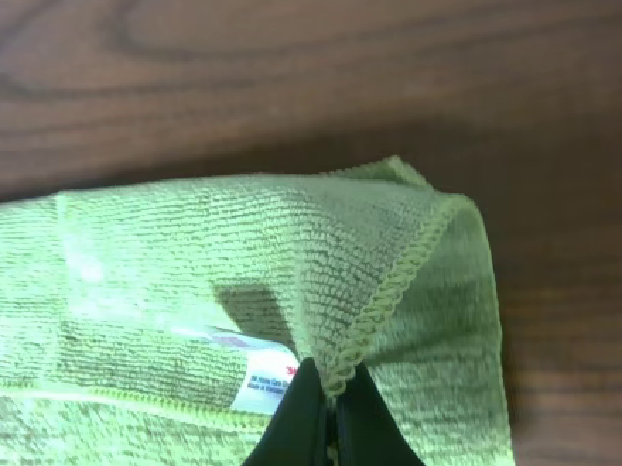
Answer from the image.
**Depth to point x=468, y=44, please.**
The camera is 156 millimeters from point x=468, y=44.

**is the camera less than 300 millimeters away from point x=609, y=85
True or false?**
True.

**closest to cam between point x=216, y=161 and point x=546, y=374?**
Point x=546, y=374, it seems.

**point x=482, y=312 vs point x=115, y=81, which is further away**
Point x=115, y=81.

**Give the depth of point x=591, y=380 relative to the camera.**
Roughly 130 millimeters.

